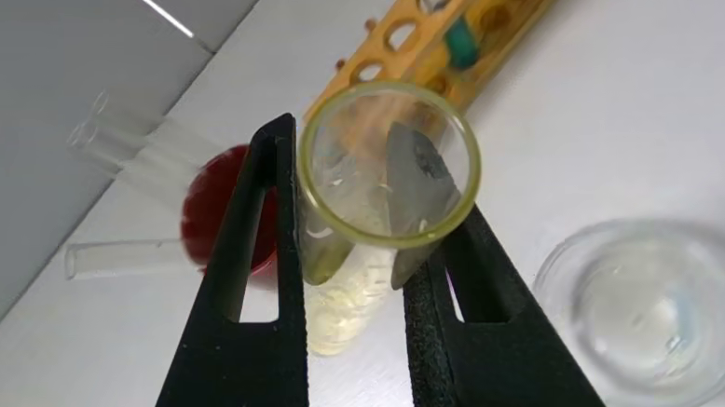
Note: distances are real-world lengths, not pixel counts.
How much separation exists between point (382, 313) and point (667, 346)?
0.507 ft

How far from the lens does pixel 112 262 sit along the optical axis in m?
0.497

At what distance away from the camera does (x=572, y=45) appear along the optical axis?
0.390 meters

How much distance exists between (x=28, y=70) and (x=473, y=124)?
31.6 centimetres

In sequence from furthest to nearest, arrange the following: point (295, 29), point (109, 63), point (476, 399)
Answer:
1. point (295, 29)
2. point (109, 63)
3. point (476, 399)

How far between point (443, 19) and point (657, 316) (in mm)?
190

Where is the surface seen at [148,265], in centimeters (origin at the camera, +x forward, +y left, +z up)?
(48.0, 17.5, -5.1)

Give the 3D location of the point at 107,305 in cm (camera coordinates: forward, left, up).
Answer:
(48.6, 21.3, -8.6)

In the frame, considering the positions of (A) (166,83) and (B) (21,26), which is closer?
(B) (21,26)

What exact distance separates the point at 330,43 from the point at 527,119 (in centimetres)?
16.6

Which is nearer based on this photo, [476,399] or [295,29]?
[476,399]

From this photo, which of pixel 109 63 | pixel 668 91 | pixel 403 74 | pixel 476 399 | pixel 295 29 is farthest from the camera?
pixel 295 29

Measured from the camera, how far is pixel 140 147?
0.520m

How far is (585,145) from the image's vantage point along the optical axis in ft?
1.216

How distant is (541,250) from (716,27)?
0.161m

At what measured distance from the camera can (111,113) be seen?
0.477m

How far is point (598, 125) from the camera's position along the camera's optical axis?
0.371m

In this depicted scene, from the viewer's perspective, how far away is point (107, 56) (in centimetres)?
44.2

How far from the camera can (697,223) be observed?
0.338 m

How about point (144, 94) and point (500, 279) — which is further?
point (144, 94)

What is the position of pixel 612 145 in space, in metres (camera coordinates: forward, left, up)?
(0.365, -0.143, 0.034)

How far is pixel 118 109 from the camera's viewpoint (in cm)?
47.9

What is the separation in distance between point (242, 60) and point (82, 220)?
0.209 m
